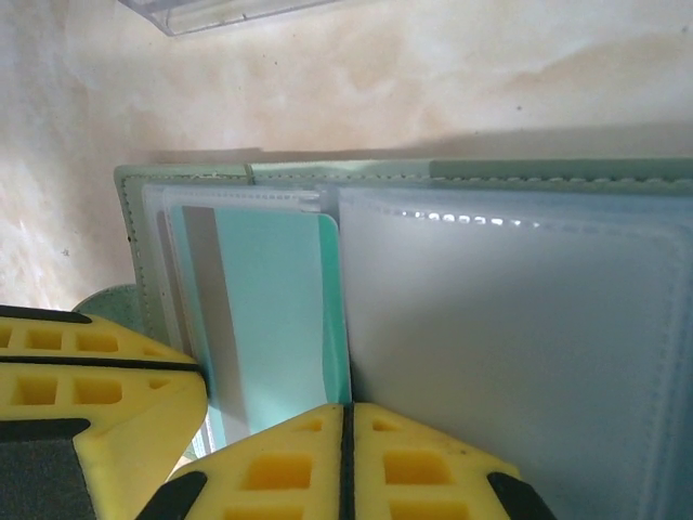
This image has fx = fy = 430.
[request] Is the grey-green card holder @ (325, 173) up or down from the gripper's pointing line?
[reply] Move the gripper up.
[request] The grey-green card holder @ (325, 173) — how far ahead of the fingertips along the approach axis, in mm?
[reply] Close to 19 mm.
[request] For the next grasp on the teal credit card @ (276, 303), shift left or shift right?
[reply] Hmm, left.
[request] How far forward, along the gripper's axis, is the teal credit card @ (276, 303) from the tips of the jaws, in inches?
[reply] Approx. 0.6 in.
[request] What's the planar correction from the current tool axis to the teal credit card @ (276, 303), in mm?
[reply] Shift 17 mm to the left and 22 mm up.
